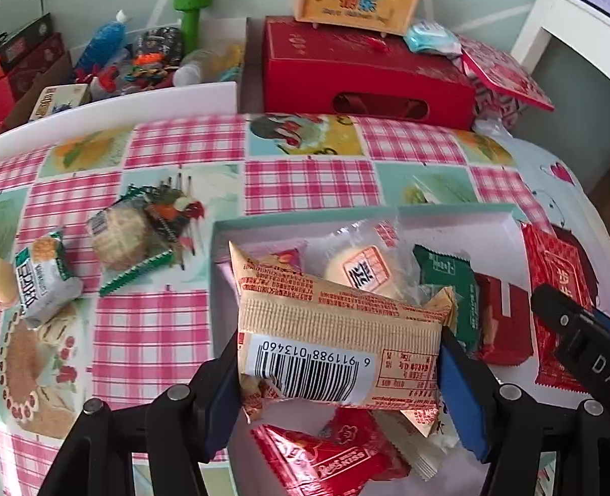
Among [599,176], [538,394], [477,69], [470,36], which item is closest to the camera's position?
[538,394]

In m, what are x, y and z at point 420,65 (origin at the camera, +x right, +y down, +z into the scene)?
(0.173, -0.289, 0.403)

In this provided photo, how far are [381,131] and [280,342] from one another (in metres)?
0.299

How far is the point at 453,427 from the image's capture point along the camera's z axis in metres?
0.157

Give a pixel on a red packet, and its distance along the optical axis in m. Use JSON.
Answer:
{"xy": [504, 324], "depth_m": 0.191}

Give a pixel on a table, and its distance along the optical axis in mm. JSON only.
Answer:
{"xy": [312, 177], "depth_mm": 283}

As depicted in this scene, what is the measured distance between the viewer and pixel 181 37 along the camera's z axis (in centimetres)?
44.5

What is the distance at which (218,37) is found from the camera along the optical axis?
1.606 ft

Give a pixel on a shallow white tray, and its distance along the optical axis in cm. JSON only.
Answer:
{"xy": [448, 220], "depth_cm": 26.5}

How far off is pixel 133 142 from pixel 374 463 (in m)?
0.341

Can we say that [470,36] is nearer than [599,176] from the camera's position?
Yes

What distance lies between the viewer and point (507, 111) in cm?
49.3

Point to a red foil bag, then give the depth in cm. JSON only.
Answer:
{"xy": [327, 470], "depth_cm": 11.7}

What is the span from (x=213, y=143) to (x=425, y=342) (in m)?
0.270

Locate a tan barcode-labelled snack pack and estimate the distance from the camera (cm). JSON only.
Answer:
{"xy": [342, 349], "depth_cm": 9.3}

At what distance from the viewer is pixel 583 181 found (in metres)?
0.987

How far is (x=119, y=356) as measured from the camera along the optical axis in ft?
0.605

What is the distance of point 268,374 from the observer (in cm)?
9.2

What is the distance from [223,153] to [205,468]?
264mm

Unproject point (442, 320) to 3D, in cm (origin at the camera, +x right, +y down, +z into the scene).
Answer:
(5.0, 2.7, 10.3)

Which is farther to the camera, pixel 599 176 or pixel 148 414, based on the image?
pixel 599 176

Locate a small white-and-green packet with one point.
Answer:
(45, 283)

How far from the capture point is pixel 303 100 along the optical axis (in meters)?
0.383
